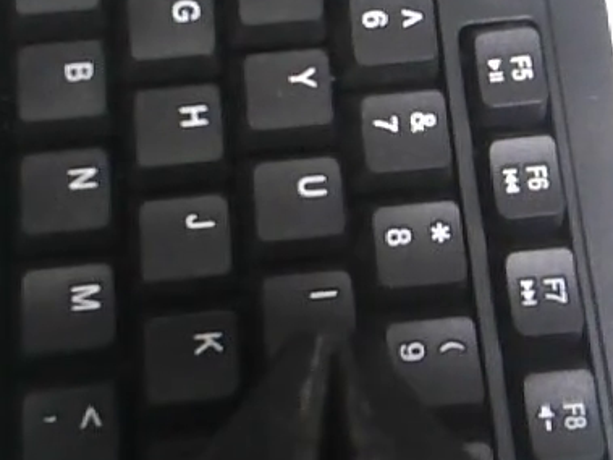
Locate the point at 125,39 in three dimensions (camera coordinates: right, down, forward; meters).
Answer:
(-0.031, -0.033, 0.139)

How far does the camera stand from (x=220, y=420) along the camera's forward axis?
12.7 centimetres

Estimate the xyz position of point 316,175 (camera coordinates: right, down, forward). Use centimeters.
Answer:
(0.2, -0.9, 13.2)

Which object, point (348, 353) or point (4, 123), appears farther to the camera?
point (4, 123)

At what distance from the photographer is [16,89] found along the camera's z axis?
13.6 cm

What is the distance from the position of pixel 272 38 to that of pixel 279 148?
0.020 metres

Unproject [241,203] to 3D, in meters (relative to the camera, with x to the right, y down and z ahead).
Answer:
(-0.011, -0.004, 0.133)

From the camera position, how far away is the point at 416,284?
0.424 feet

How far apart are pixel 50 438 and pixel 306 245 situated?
5.0cm

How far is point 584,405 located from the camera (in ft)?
0.415

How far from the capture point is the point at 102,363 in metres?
0.129

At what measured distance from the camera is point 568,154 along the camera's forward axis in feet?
0.441

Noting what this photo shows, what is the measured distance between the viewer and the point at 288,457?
80 mm

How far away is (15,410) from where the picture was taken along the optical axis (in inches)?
5.03

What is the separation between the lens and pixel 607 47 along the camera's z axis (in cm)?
13.8

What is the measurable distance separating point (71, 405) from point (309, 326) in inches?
1.54

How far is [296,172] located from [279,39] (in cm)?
2.4

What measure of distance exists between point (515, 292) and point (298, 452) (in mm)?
60

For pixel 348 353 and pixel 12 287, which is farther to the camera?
pixel 12 287

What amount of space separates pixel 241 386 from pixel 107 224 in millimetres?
34
